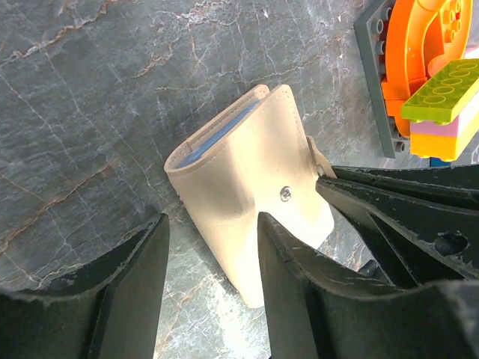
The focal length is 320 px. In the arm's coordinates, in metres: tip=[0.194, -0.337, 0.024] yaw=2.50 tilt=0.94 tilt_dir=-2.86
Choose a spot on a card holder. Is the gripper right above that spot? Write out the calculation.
Card holder: at (239, 170)
Where the gripper would land: (211, 220)
Gap right in the picture ≈ 0.008 m
Gap up in the picture ≈ 0.024 m
Picture right, in the arm's axes = (cos(yaw), sin(yaw)) = (cos(2.50), sin(2.50)) = (-0.801, 0.598)
Picture up, in the arm's axes = (-sin(yaw), cos(yaw)) = (-0.598, -0.801)
Move = gap right · picture right + gap up · picture up = 0.008 · (-0.801, 0.598) + 0.024 · (-0.598, -0.801) = (-0.021, -0.014) m
Goal = tip + move = (0.194, -0.337) + (-0.021, -0.014) = (0.173, -0.351) m
Distance to move = √((-0.021)² + (-0.014)²) = 0.025 m
Lined up (within 0.02 m)? 0.025 ≥ 0.02, so no
